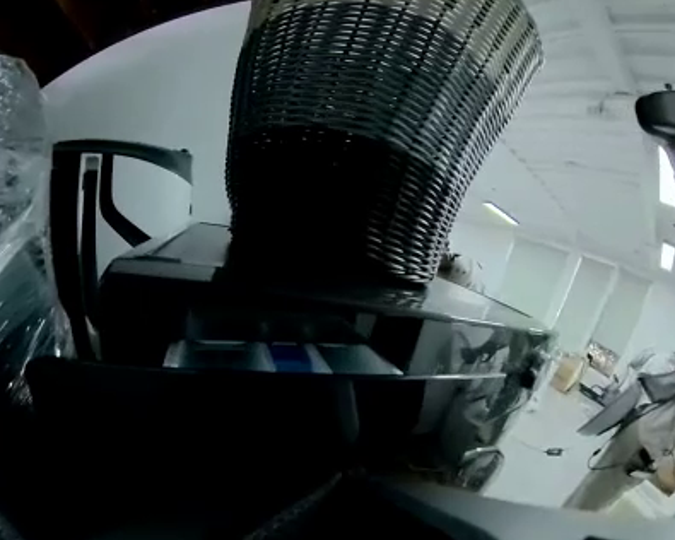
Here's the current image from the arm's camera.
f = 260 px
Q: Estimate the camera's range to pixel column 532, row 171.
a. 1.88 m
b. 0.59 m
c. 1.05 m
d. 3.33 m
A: d. 3.33 m
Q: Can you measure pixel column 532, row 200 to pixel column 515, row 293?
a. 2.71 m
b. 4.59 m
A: a. 2.71 m
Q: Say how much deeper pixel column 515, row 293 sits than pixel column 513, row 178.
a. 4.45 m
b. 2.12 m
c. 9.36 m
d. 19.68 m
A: b. 2.12 m
